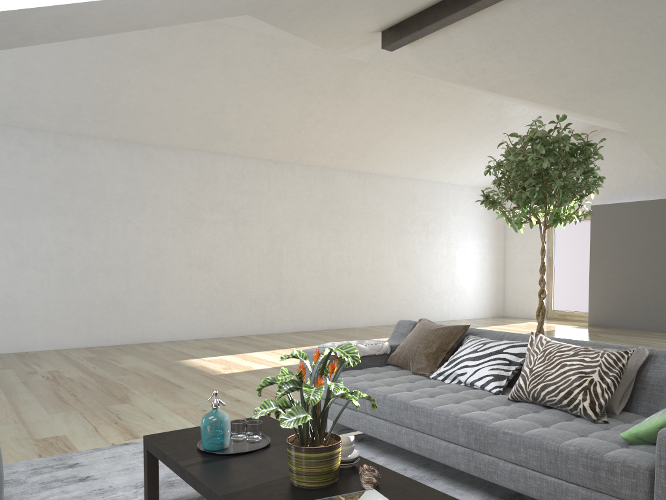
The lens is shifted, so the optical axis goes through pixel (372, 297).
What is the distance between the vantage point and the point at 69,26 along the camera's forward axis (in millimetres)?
3019

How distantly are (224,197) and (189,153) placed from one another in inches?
31.3

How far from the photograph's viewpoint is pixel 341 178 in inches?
395

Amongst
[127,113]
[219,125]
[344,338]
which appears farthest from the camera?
[344,338]

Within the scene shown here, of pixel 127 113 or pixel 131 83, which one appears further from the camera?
pixel 127 113

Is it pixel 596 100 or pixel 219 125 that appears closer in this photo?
pixel 596 100

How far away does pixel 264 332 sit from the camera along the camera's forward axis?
926 centimetres

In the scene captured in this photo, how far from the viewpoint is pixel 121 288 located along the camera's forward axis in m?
7.91

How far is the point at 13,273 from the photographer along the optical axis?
7130 mm

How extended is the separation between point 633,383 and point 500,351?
0.72 m

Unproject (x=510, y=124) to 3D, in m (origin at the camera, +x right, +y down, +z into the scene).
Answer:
(2.34, -2.95, 9.81)

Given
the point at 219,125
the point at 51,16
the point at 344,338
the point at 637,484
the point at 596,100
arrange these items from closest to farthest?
the point at 637,484, the point at 51,16, the point at 596,100, the point at 219,125, the point at 344,338

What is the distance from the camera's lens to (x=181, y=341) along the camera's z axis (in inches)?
328

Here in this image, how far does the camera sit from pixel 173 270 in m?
8.33

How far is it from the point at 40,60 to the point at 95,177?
177 cm

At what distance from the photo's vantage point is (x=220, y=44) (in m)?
6.50

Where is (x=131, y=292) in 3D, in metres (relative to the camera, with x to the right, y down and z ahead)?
(-3.35, -0.07, 7.98)

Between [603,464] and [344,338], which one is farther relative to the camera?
[344,338]

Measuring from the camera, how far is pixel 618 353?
2.58m

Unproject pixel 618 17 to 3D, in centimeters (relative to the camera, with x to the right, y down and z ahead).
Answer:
(222, -253, 522)

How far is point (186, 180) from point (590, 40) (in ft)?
18.4

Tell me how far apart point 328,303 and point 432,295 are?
2453 millimetres

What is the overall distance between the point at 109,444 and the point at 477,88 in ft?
18.4
